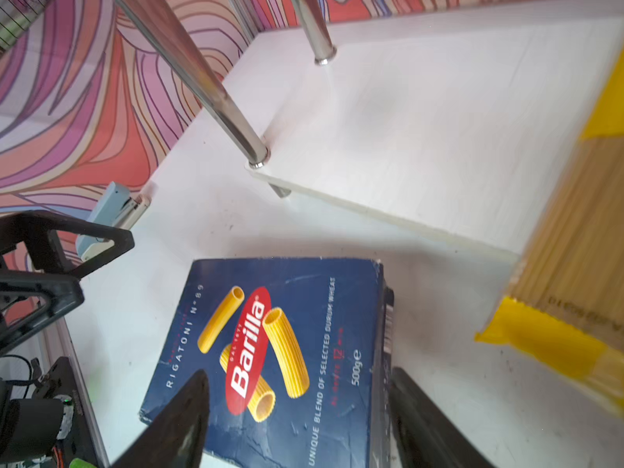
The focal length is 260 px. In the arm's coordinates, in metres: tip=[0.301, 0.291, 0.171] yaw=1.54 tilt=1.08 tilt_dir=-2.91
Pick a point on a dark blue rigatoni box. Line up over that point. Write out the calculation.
Dark blue rigatoni box: pixel (325, 428)
Going straight down, the gripper lands at: (351, 392)
Gap right in the image ≈ -0.018 m
Gap up in the image ≈ -0.018 m
Image right, in the arm's axes = (cos(yaw), sin(yaw)) = (cos(1.54), sin(1.54)) = (0.031, 1.000)
Image up, in the arm's axes = (-sin(yaw), cos(yaw)) = (-1.000, 0.031)
Move = gap right × image right + gap up × image up = -0.018 × (0.031, 1.000) + (-0.018) × (-1.000, 0.031) = (0.017, -0.019) m
New position = tip + move = (0.301, 0.291) + (0.017, -0.019) = (0.318, 0.272) m
Length of the move = √(0.017² + (-0.019)²) = 0.025 m
Lined up to begin with (within 0.02 m)? 0.025 ≥ 0.02, so no
